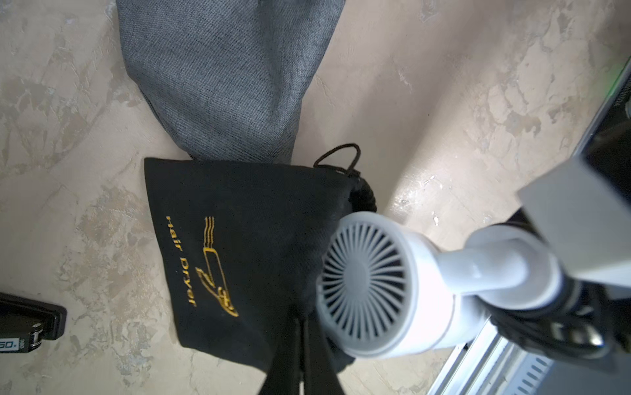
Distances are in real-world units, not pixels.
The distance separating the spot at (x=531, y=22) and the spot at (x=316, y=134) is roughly 0.30 meters.
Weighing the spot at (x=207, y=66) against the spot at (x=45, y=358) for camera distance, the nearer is the spot at (x=207, y=66).
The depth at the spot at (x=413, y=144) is 0.27 meters.
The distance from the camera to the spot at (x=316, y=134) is 0.27 meters.
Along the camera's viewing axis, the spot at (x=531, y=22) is 0.27 meters out.
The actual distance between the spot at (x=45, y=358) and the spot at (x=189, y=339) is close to 0.18 meters.
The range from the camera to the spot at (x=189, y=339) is 0.27 meters.
